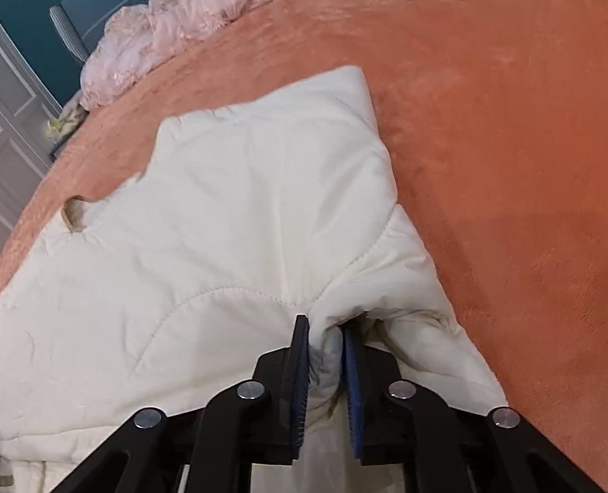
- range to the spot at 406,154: 18 cm
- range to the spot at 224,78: 44 cm
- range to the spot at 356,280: 11 cm
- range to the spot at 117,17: 101 cm
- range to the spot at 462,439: 6 cm
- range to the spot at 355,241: 12 cm
